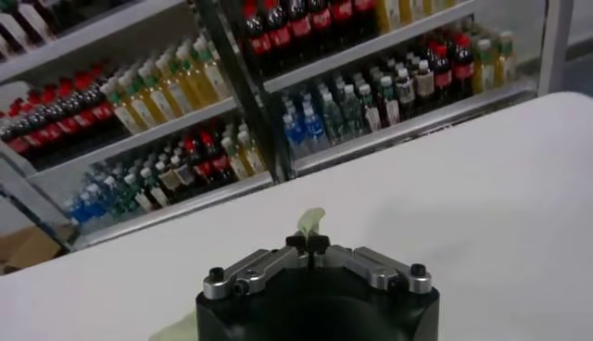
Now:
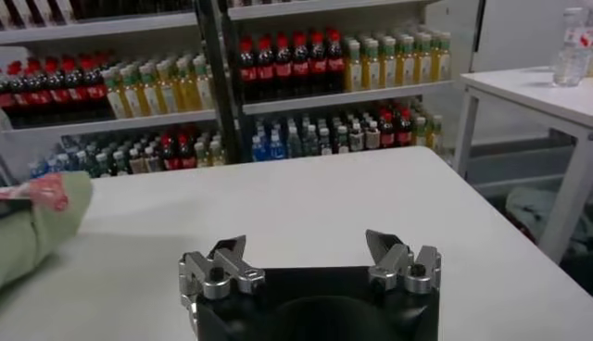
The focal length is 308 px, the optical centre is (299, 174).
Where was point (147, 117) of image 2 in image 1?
[163, 124]
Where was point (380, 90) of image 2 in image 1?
[425, 19]
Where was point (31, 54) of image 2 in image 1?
[31, 86]
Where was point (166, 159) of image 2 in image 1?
[195, 165]
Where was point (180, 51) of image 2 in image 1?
[178, 39]
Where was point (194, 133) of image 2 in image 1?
[217, 128]
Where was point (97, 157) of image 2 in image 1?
[126, 179]
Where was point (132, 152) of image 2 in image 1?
[158, 166]
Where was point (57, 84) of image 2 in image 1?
[61, 114]
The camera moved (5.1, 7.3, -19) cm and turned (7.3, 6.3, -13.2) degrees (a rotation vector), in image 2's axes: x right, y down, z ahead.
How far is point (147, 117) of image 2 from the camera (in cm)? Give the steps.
Same point in image 1: (163, 124)
Lens distortion: small
Without the rotation = (163, 124) rotated by (-7.3, -6.3, 13.2) degrees = (135, 127)
Shift in x = 135 - 147 = -12 px
Pixels from centre = 135 - 299 = -164 px
Depth = (focal length * move right - pixels from centre * move ahead) / shift = (308 * 5.1 - (-164) * (-19)) / (-12) = (1570.8 - 3116) / (-12) = -1545.2 / (-12) = 128.8 cm
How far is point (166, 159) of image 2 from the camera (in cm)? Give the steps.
Same point in image 1: (195, 165)
Lens distortion: small
Without the rotation = (195, 165) rotated by (-7.3, -6.3, 13.2) degrees = (157, 176)
Shift in y = 176 - 159 = 17 px
Pixels from centre = 176 - 174 = 2 px
Depth = (focal length * move down - pixels from centre * move ahead) / shift = (308 * 7.3 - 2 * (-19)) / 17 = (2248.4 - (-38)) / 17 = 2286.4 / 17 = 134.5 cm
